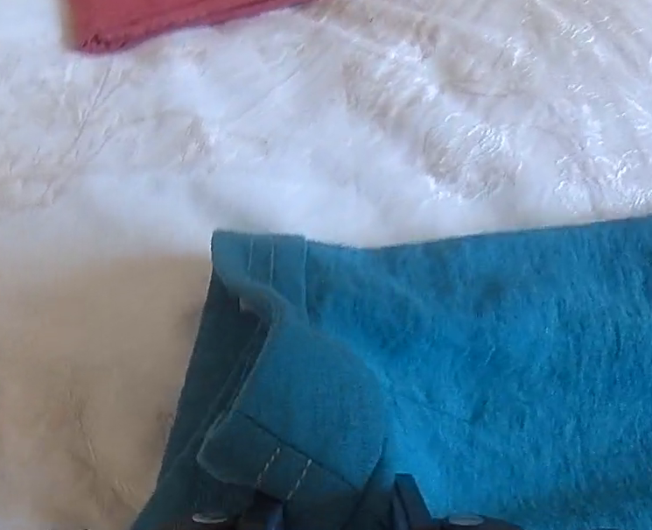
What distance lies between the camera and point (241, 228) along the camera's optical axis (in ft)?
1.008

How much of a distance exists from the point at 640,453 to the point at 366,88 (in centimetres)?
24.6

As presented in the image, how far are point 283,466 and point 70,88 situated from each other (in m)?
0.325

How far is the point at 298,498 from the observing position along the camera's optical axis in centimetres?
12.9

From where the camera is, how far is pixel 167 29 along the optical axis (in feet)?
1.387

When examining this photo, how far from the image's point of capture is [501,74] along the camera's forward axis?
1.239 feet

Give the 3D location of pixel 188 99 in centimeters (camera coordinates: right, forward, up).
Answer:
(-7.9, 37.0, 9.7)

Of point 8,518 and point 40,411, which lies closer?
point 8,518

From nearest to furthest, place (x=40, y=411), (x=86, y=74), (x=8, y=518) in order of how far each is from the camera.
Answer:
(x=8, y=518), (x=40, y=411), (x=86, y=74)

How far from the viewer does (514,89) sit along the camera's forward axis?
0.368 meters

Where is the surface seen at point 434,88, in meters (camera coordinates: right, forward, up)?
(0.062, 0.369, 0.102)

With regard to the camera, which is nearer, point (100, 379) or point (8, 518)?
point (8, 518)

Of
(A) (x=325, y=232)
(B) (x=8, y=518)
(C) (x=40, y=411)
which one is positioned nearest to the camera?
(B) (x=8, y=518)

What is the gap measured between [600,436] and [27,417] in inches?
8.80

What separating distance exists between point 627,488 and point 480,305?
0.091 meters

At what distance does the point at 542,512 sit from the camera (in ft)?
0.696

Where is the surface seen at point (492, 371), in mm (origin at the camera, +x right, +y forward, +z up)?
(63, 241, -39)

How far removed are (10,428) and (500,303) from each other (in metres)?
0.200

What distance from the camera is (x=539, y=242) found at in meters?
0.282

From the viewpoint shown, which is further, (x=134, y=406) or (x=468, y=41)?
(x=468, y=41)

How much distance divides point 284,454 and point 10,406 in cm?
16.0

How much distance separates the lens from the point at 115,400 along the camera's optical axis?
248 mm

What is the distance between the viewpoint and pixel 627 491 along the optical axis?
215mm
